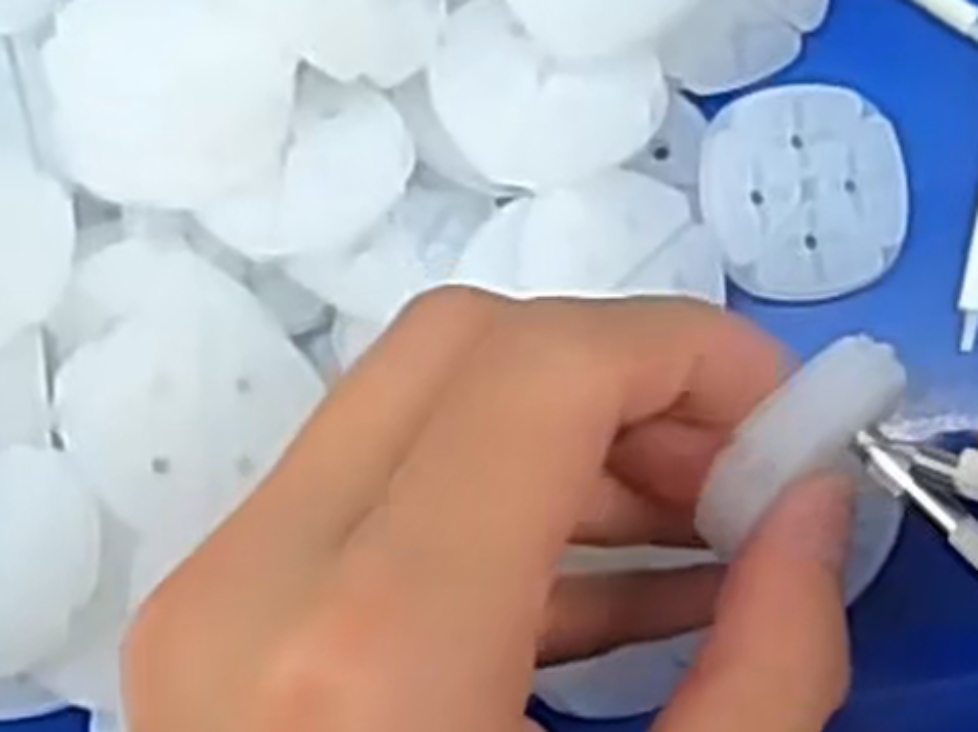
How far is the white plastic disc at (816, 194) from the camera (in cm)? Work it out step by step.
Opposite edges: (803, 84), (803, 304)
Physical span: about 3.7 cm
Span in pixels = 304 - 84 = 220 px
Focal length: about 1640 px
Depth = focal length * physical span / span in pixels = 1640 * 3.7 / 220 = 27.6 cm
